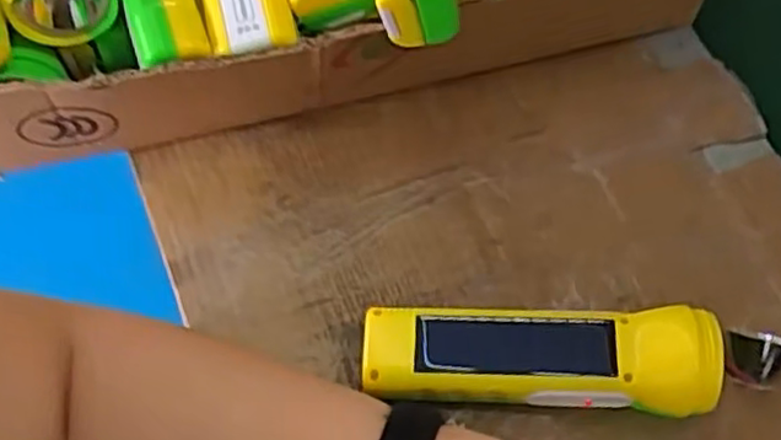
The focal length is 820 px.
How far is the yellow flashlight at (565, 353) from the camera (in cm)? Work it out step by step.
Endpoints: (360, 360), (724, 360)
Physical size ≈ 17.4 cm
Size in pixels = 724 − 360 = 364 px
Distance from the camera = focal length × physical size / size in pixels = 820 × 17.4 / 364 = 39.2 cm
